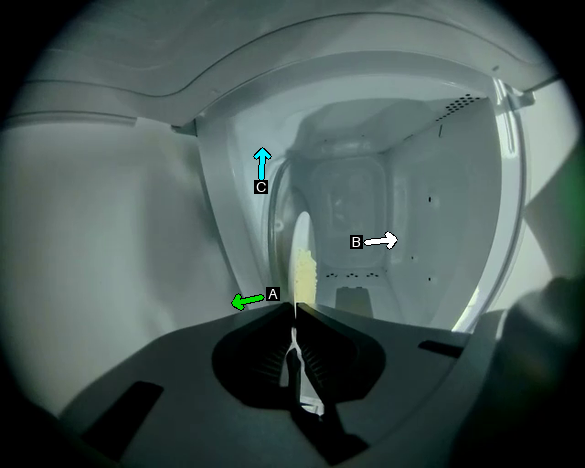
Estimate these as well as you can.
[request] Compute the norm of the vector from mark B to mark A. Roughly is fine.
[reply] 32 centimeters
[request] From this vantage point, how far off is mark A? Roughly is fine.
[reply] 13 centimeters
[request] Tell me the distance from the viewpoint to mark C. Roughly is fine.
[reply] 11 centimeters
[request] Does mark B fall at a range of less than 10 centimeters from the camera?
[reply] Nope
